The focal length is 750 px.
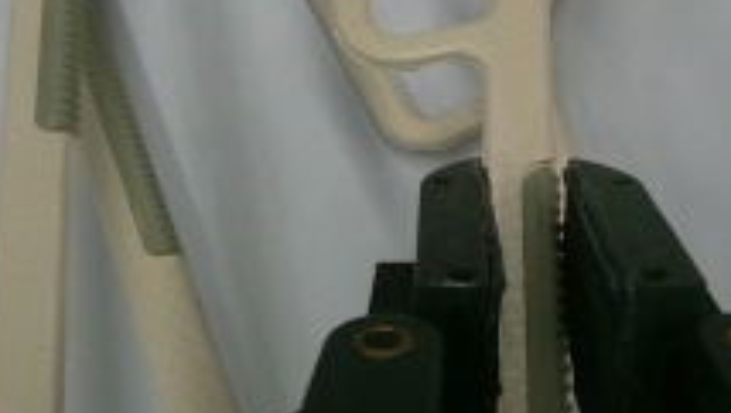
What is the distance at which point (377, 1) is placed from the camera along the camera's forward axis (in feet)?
0.548

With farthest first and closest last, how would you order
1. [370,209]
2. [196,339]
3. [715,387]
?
[370,209], [196,339], [715,387]

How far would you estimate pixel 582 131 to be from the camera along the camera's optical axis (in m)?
0.148

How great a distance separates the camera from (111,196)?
138 millimetres

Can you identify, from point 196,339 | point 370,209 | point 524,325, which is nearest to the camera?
point 524,325

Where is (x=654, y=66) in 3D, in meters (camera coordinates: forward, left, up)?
(0.150, -0.061, 0.030)

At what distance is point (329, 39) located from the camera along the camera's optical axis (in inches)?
6.49

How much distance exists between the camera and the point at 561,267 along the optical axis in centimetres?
8.9

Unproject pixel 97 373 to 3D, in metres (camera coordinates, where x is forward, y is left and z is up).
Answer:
(0.134, 0.045, -0.028)

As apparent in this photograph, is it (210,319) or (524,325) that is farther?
(210,319)

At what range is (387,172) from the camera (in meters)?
0.149

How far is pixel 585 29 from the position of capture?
0.156m

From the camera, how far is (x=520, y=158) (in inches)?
3.86

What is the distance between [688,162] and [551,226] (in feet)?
0.212

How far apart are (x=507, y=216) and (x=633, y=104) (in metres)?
0.069

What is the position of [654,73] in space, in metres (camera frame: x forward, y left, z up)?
(0.149, -0.061, 0.028)

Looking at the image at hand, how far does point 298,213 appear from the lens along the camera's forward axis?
0.152m

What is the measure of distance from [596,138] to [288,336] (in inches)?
2.82

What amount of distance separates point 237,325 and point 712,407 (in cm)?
9.8

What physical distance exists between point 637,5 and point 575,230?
0.093m

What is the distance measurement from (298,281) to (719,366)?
9.6 centimetres

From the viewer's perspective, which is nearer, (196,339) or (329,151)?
(196,339)

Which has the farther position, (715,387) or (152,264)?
(152,264)
